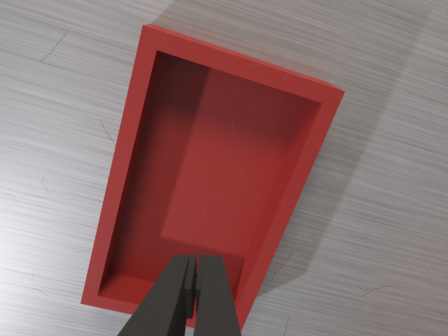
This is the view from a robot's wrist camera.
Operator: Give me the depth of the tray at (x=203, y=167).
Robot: 19.3 cm
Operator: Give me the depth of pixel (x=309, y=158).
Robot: 17.1 cm
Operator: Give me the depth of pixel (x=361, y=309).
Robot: 23.6 cm
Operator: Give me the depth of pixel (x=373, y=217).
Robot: 21.1 cm
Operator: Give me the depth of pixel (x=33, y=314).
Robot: 22.8 cm
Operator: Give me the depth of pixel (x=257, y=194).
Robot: 20.0 cm
